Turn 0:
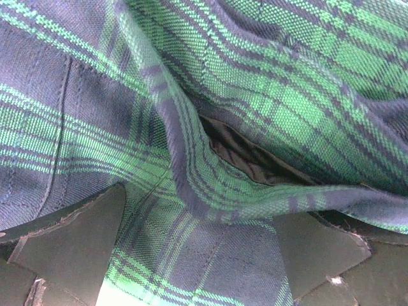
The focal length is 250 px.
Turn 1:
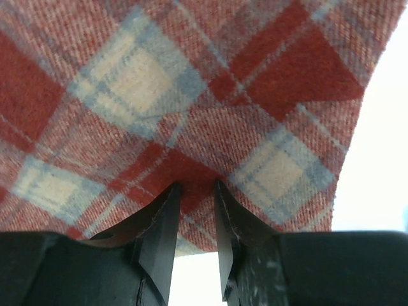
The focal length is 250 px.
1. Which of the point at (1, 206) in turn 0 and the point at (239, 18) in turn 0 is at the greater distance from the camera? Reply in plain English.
The point at (1, 206) in turn 0 lies farther out.
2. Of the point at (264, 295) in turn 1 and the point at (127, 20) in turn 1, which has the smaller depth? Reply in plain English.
The point at (264, 295) in turn 1.
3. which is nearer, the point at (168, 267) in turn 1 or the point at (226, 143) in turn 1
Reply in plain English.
The point at (168, 267) in turn 1 is closer to the camera.
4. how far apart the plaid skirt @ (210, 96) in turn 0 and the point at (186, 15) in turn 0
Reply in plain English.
Best guess: 3.6 cm.
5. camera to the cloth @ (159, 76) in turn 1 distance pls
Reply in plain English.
It's 11.8 cm away.
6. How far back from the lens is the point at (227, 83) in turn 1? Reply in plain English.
About 11.9 cm.
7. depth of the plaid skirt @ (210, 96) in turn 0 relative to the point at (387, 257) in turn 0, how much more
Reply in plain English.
Depth difference is 6.7 cm.
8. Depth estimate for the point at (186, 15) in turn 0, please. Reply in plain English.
I'd say 10.8 cm.
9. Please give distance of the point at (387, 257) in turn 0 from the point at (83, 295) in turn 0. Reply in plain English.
Looks like 10.5 cm.
